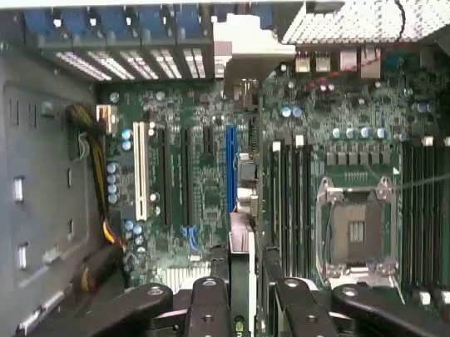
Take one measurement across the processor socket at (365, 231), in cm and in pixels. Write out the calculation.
True span ≈ 8.0 cm
Opposite edges: (315, 231), (398, 231)
Span in pixels = 398 − 315 = 83 px
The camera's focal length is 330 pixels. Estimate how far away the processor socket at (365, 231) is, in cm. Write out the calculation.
Distance = focal length × true span ÷ span in pixels = 330 × 8.0 ÷ 83 = 31.8 cm
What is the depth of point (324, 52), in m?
0.284
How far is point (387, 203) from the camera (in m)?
0.307
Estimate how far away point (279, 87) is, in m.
0.303
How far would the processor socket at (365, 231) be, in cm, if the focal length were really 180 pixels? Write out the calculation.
Distance = focal length × true span ÷ span in pixels = 180 × 8.0 ÷ 83 = 17.3 cm
